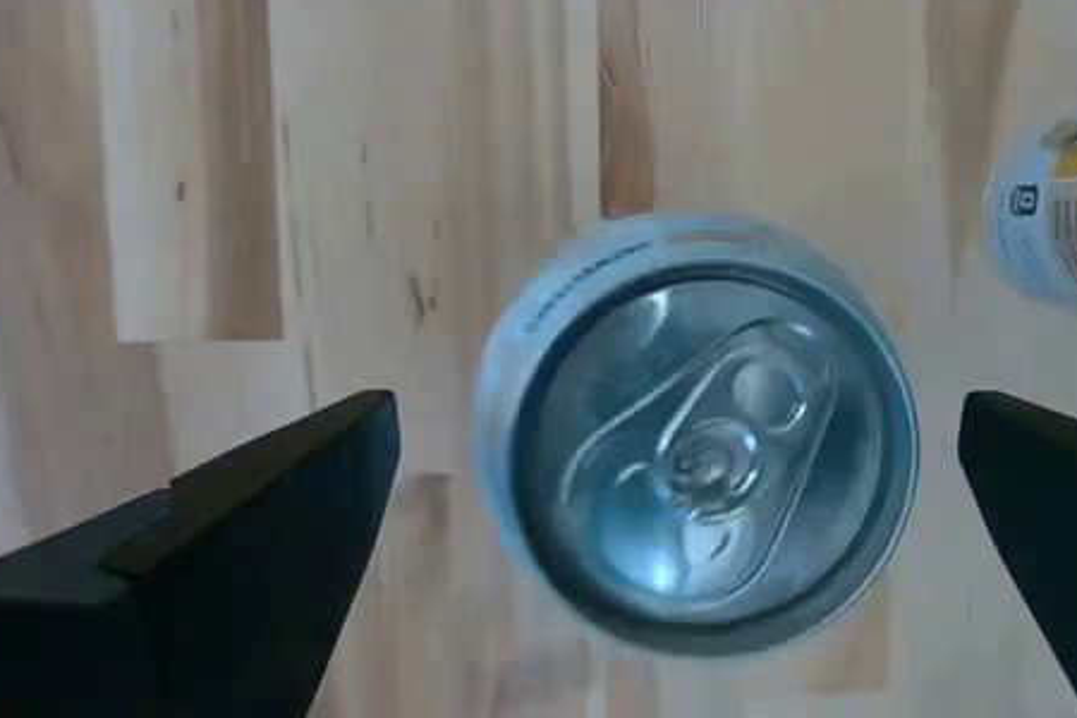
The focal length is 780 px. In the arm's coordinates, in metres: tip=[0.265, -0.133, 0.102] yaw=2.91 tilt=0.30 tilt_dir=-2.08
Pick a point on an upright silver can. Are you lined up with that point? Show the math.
Upright silver can: at (695, 455)
Where the gripper would land: (691, 428)
Gap right in the picture ≈ -0.001 m
Gap up in the picture ≈ -0.002 m
Picture right, in the arm's axes = (cos(yaw), sin(yaw)) = (cos(2.91), sin(2.91)) = (-0.973, 0.230)
Picture up, in the arm's axes = (-sin(yaw), cos(yaw)) = (-0.230, -0.973)
Move = gap right × picture right + gap up × picture up = -0.001 × (-0.973, 0.230) + (-0.002) × (-0.230, -0.973) = (0.001, 0.002) m
Goal = tip + move = (0.265, -0.133) + (0.001, 0.002) = (0.266, -0.131) m
Length of the move = √(0.001² + 0.002²) = 0.002 m
Lined up (within 0.02 m)? 0.002 < 0.02, so yes
